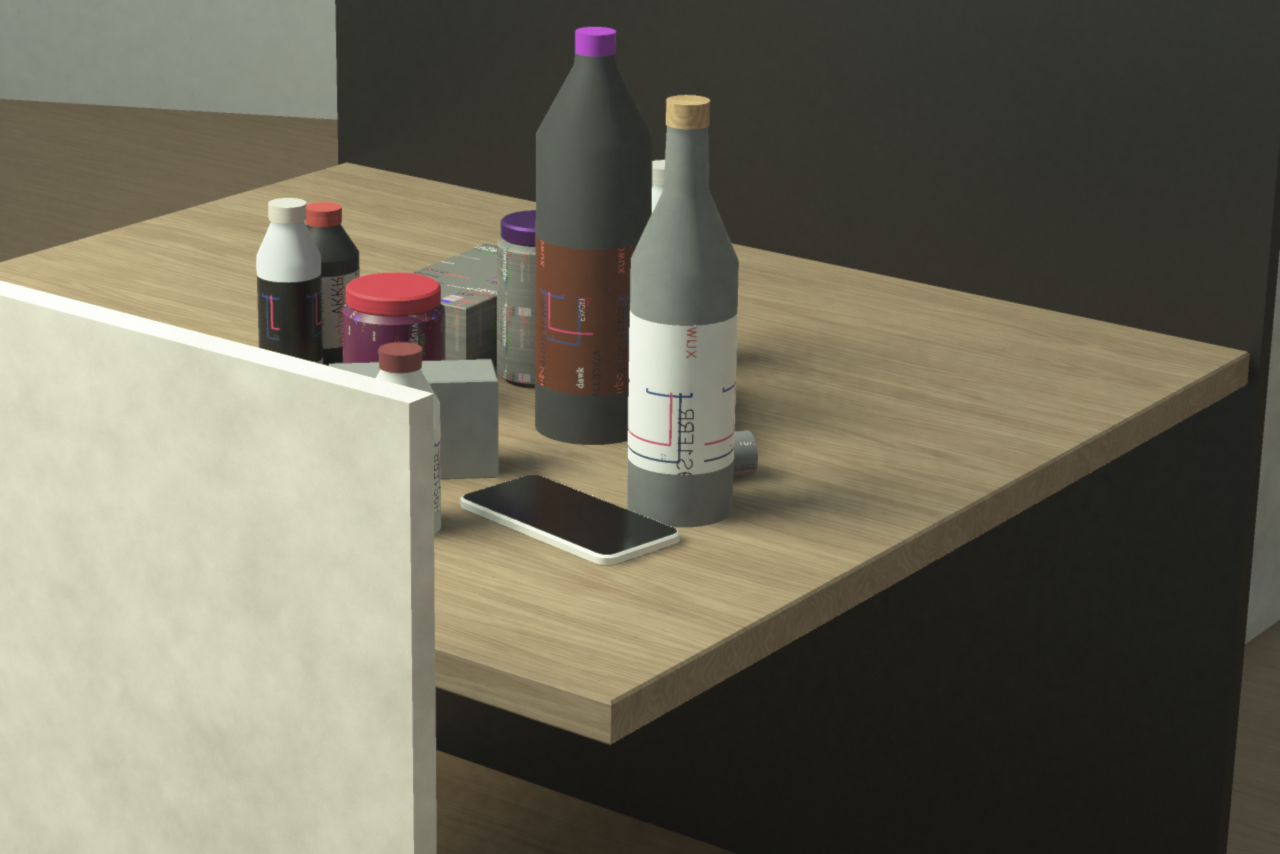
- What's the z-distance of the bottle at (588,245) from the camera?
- The bottle at (588,245) lies at roughly 2.26 metres from the camera.
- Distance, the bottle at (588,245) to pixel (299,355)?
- The straight-line distance between the bottle at (588,245) and pixel (299,355) is 0.30 metres.
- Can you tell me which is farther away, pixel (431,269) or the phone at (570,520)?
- For pixel (431,269) versus the phone at (570,520), the deeper object is pixel (431,269).
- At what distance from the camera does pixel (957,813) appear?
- In this image, the depth of pixel (957,813) is roughly 2.86 metres.
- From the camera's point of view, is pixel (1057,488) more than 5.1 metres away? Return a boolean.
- false
